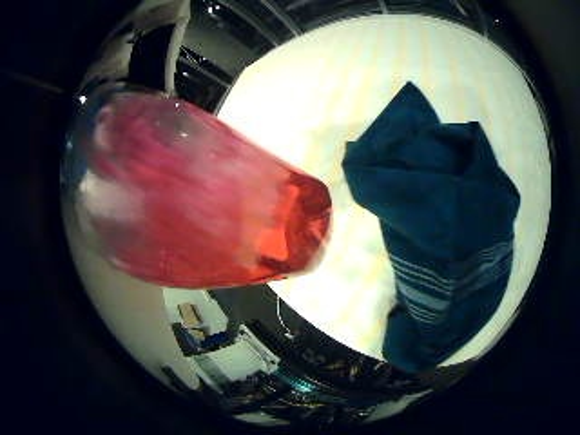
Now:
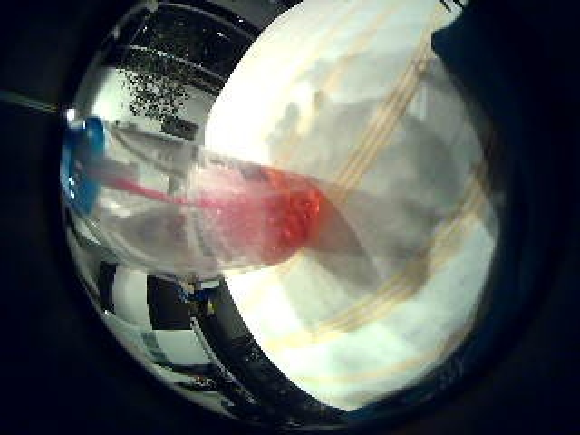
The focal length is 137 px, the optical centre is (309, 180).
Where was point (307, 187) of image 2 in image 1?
[313, 207]
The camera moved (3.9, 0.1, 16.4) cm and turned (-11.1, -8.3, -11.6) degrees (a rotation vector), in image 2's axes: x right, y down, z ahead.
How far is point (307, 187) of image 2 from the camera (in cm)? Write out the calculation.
In image 1: (313, 207)
Lens distortion: small
Corrected for the turn = (313, 207) rotated by (11.1, 8.3, 11.6) degrees = (330, 183)
Shift in x = 330 - 307 = 23 px
Pixels from centre = 330 - 309 = 21 px
Depth = (focal length * move right - pixels from centre * move ahead) / shift = (137 * 3.9 - 21 * 16.4) / 23 = (534.3 - 344.4) / 23 = 189.9 / 23 = 8.3 cm
